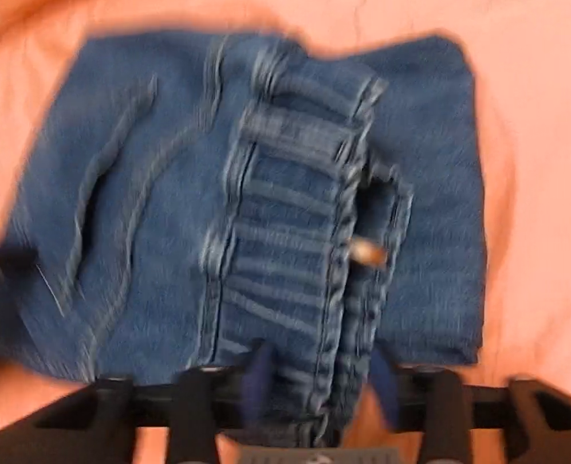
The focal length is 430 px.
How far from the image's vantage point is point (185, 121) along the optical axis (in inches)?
8.40

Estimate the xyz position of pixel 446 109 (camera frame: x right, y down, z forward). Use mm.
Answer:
(97, -76, 241)

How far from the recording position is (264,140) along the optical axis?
183 millimetres

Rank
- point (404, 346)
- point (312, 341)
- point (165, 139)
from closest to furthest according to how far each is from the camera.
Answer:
point (312, 341) < point (404, 346) < point (165, 139)

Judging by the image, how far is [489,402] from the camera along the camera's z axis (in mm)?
78

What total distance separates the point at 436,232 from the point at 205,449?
0.162m

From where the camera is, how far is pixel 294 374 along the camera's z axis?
0.451 feet

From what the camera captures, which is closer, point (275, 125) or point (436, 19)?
point (275, 125)

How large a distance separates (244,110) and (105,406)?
0.150 m

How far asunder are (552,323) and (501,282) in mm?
33

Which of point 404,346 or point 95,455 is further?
point 404,346

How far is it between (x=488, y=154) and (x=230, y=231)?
158mm

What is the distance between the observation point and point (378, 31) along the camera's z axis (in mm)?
320

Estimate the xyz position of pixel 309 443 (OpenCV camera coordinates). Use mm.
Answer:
(7, 70, 130)

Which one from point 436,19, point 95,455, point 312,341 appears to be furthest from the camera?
point 436,19

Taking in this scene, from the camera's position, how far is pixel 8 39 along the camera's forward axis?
0.775m

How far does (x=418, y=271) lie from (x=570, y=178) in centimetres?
11.3

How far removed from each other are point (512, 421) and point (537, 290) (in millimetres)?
138

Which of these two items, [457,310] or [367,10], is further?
[367,10]

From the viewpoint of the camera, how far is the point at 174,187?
0.653ft

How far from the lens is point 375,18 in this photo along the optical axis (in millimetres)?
333

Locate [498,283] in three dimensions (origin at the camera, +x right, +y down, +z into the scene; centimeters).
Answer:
(10.4, 2.5, 19.0)

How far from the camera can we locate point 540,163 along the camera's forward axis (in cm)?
21.4
